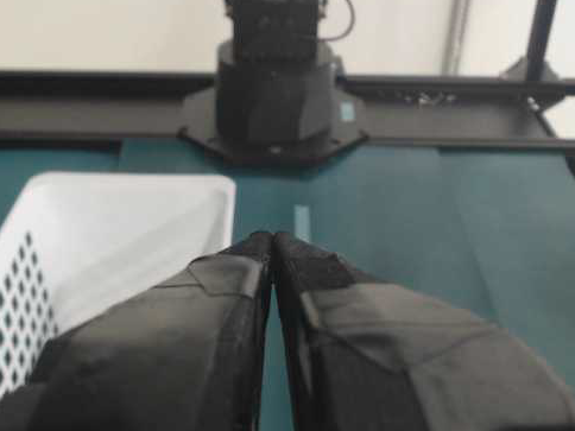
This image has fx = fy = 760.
Am I right that pixel (x=488, y=92) is closer to the camera than pixel (x=472, y=270), or not?
(a) No
(b) Yes
a
Am I right that pixel (x=285, y=185) is closer to the camera than pixel (x=117, y=111), or not?
(a) Yes
(b) No
a
Am I right that pixel (x=198, y=35) is closer to the camera than pixel (x=240, y=95), or not?
(a) Yes
(b) No
b
Say the depth of pixel (x=228, y=50).
(a) 60.4 in
(b) 12.9 in
(c) 28.0 in
(d) 130.6 in
c
